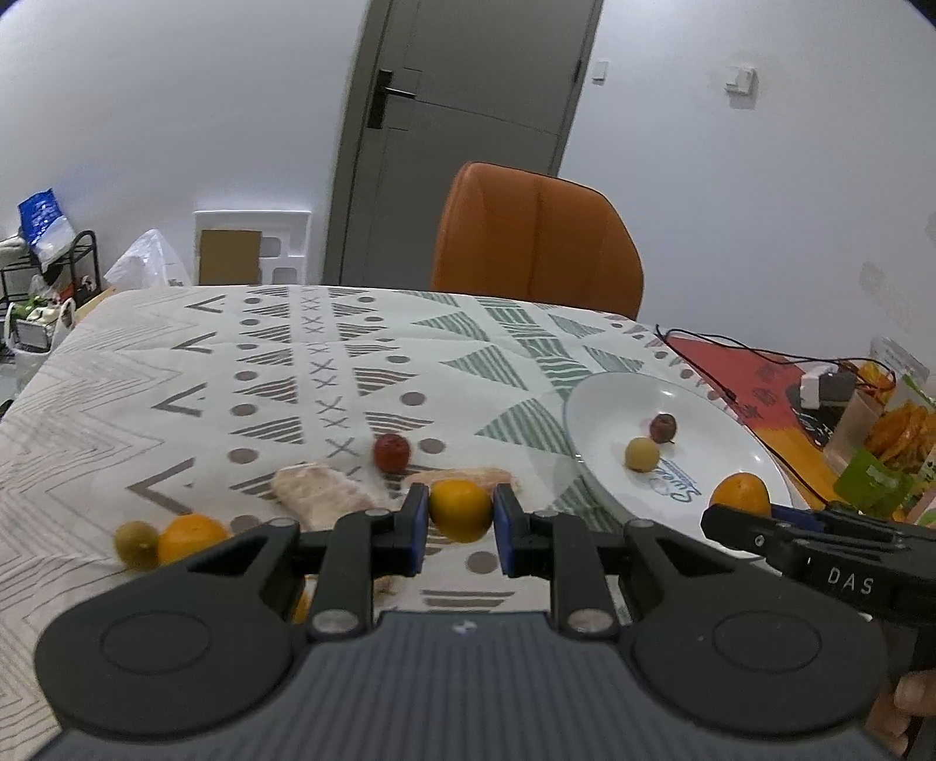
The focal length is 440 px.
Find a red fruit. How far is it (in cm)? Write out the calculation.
Location: (391, 450)
Endpoints: (391, 433), (391, 473)
Size in the image = 473 − 433 = 40 px
Physical size ≈ 2.5 cm
Depth = focal length × physical size ÷ size in the image = 440 × 2.5 ÷ 40 = 27.5 cm
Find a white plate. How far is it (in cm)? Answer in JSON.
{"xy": [612, 408], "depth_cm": 34.8}
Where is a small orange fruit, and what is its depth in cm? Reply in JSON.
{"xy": [190, 535], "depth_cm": 15.9}
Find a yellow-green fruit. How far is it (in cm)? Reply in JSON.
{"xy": [134, 540], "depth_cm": 15.4}
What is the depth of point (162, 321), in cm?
34.4
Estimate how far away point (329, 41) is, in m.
1.101
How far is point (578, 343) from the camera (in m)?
0.480
